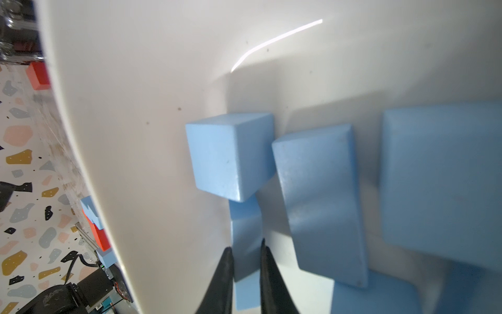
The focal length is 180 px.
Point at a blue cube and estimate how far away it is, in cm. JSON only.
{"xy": [314, 155], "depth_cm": 6.3}
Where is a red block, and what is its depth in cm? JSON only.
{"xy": [39, 68], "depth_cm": 25.8}
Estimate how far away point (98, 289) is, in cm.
42.7
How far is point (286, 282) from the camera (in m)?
0.114
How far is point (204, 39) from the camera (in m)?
0.068
